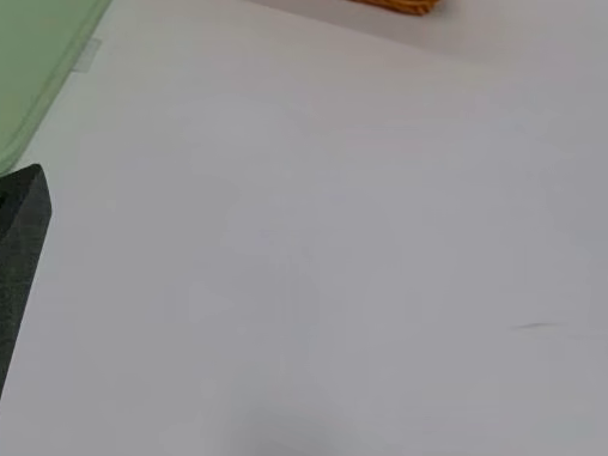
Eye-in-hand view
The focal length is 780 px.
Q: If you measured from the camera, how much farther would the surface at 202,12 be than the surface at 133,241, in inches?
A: 5.6
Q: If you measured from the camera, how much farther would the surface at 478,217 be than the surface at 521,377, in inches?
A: 2.6
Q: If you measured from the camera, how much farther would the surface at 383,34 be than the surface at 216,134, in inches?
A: 4.7
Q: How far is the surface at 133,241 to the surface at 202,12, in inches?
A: 7.3
